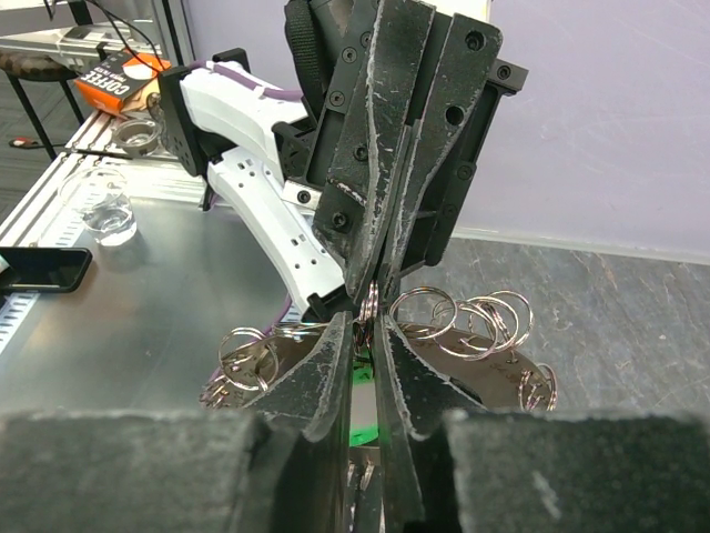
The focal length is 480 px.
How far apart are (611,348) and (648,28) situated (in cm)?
40.3

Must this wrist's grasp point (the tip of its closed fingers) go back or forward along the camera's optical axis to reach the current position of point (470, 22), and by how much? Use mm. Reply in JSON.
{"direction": "forward", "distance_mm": 31}

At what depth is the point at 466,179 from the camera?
20.9 cm

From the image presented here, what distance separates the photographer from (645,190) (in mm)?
722

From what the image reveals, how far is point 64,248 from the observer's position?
708 millimetres

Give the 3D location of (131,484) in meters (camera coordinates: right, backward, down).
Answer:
(-0.015, -0.031, 0.014)

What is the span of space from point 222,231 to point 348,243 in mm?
602

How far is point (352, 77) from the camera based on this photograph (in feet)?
0.64

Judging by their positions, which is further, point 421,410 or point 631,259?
point 631,259

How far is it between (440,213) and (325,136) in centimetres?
6.3

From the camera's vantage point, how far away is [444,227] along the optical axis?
21.4cm

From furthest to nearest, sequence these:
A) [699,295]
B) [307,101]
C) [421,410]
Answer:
[699,295] > [307,101] > [421,410]

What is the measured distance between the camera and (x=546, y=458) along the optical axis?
0.03 m

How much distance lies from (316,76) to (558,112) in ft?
1.59

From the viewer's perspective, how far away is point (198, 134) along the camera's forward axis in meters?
0.50

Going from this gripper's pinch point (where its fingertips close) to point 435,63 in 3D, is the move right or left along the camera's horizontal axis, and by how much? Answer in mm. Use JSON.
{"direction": "right", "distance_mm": 28}

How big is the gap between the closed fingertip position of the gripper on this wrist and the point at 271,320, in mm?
520

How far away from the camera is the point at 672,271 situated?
2.399ft

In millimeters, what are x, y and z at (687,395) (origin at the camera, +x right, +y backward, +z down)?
(429, -597, 167)

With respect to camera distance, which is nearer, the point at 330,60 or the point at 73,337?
the point at 330,60

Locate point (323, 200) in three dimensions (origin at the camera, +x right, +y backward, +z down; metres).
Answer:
(-0.013, -0.206, -0.028)

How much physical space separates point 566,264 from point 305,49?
59.5 centimetres

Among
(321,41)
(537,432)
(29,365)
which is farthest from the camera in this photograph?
(29,365)

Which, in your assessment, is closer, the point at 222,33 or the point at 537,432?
the point at 537,432

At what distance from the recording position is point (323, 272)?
504 mm

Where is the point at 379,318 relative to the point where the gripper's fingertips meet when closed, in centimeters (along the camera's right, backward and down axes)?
(0.5, 1.1, -0.3)

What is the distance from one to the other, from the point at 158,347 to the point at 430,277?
0.39 m
